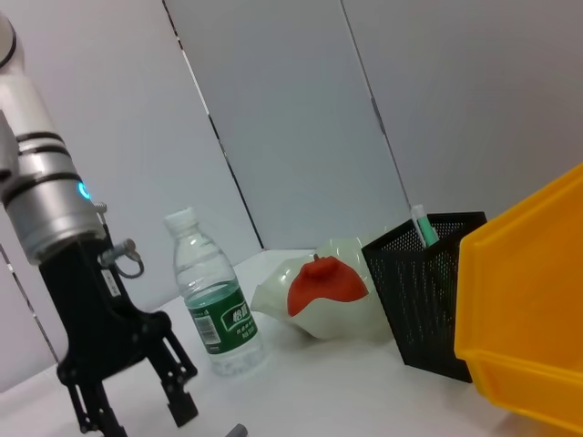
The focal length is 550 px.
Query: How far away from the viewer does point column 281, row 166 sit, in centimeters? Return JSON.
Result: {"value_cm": 91.3}
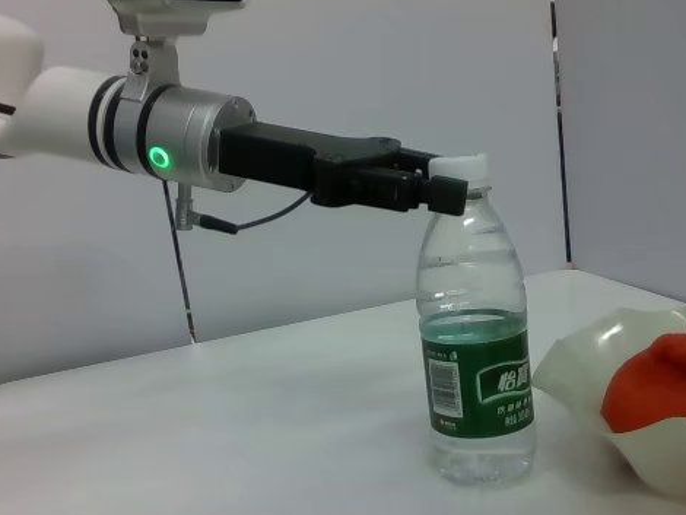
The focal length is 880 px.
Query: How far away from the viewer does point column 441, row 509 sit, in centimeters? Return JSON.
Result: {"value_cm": 46.4}
